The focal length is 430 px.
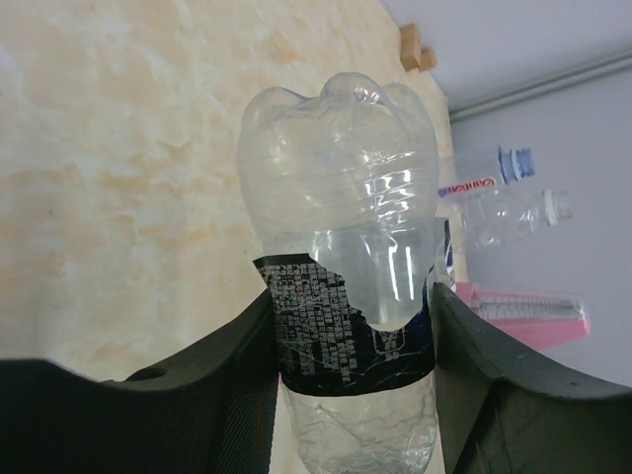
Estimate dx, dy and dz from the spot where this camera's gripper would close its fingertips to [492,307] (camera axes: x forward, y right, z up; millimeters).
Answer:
(388, 215, -73)

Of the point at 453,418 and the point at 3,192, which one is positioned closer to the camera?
the point at 453,418

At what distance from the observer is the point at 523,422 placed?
66 millimetres

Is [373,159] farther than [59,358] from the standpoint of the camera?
No

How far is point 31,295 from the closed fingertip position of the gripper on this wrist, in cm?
15.4

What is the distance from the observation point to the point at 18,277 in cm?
20.2

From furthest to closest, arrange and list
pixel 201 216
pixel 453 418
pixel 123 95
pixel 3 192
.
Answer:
pixel 201 216, pixel 123 95, pixel 3 192, pixel 453 418

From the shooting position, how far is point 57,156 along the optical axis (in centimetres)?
22.5

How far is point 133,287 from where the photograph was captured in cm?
24.5

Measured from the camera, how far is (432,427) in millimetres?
125

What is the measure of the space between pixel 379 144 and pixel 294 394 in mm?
75

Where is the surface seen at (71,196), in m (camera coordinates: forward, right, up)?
(0.227, -0.122, 0.021)

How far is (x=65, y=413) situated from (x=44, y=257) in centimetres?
20.0

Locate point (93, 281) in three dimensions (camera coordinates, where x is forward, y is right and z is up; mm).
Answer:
(228, -112, -23)

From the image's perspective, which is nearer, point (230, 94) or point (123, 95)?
point (123, 95)

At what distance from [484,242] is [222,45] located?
0.291m

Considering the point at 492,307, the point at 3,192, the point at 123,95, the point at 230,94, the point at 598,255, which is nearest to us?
the point at 3,192

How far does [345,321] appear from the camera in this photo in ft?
0.371

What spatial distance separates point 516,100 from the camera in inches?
33.38

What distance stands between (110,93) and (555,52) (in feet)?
2.577

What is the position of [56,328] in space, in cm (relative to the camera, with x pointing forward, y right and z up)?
(21.1, -12.0, -4.3)

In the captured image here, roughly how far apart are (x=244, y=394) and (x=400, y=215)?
6.1cm

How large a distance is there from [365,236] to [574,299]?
49.4 cm

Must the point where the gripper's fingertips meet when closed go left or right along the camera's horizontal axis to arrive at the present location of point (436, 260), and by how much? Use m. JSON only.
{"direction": "right", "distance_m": 0.021}

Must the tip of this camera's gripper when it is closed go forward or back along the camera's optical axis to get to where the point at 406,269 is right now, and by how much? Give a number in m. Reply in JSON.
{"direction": "back", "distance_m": 0.032}

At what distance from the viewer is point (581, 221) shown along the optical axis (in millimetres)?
734

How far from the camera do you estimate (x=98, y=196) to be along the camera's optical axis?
23.8 cm
